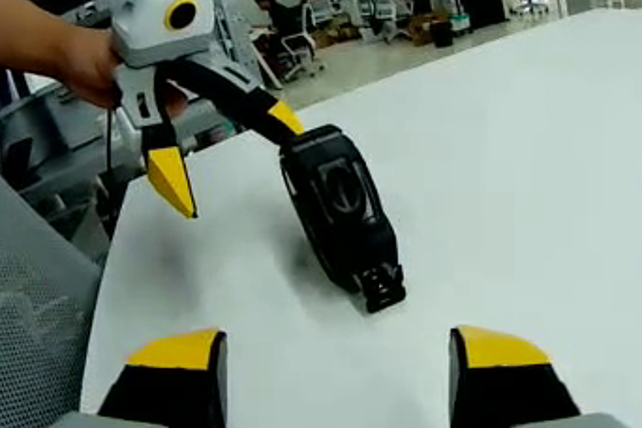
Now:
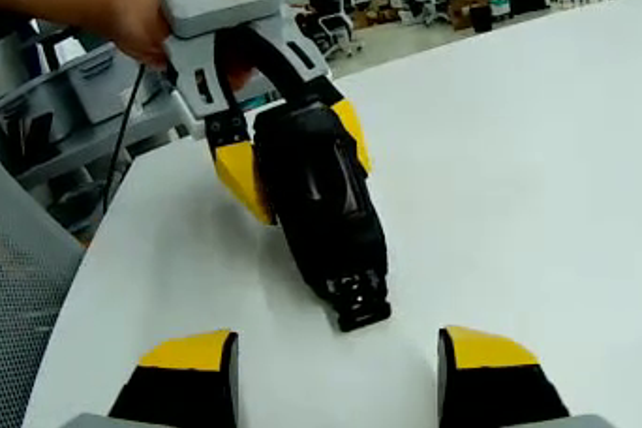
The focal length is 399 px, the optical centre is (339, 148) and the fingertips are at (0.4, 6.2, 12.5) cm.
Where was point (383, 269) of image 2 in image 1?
[396, 261]
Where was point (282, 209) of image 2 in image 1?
[314, 220]
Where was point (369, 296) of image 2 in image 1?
[387, 283]
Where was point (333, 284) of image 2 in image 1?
[357, 277]
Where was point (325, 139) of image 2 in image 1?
[346, 160]
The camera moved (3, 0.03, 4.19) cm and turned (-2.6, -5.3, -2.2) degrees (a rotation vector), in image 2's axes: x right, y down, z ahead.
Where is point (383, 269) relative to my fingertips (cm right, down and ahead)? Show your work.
Same point in image 1: (396, 261)
Lens distortion: small
Corrected for the turn = (396, 261) rotated by (2.6, 5.3, 2.2) degrees = (429, 246)
Shift in x = 429 − 383 = 46 px
Pixels from centre = 429 − 339 = 90 px
Depth = (focal length × move right − pixels from centre × move ahead) ÷ shift = (399 × 3 − 90 × 4.19) ÷ 46 = (1197 − 377.1) ÷ 46 = 819.9 ÷ 46 = 17.8 cm
Right of the camera ≈ 2.1 cm
Down from the camera ≈ 5.7 cm
Offset = (right, down, depth) − fingertips = (2.1, 5.7, 17.8) − (0.4, 6.2, 12.5) = (1.7, -0.5, 5.3) cm
Between the fingers? no
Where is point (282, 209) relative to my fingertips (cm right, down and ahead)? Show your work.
Same point in image 1: (314, 220)
Lens distortion: small
Corrected for the turn = (314, 220) rotated by (2.6, 5.3, 2.2) degrees = (349, 201)
Shift in x = 349 − 282 = 67 px
Pixels from centre = 349 − 339 = 10 px
Depth = (focal length × move right − pixels from centre × move ahead) ÷ shift = (399 × 3 − 10 × 4.19) ÷ 67 = (1197 − 41.9) ÷ 67 = 1155.1 ÷ 67 = 17.2 cm
Right of the camera = (x − centre x) × depth ÷ focal length = (282 − 339) × 17.2 ÷ 399 = -2.5 cm
Down from the camera = (y − centre y) × depth ÷ focal length = (209 − 148) × 17.2 ÷ 399 = 2.6 cm
Offset = (right, down, depth) − fingertips = (-2.5, 2.6, 17.2) − (0.4, 6.2, 12.5) = (-2.9, -3.6, 4.7) cm
Between the fingers? no
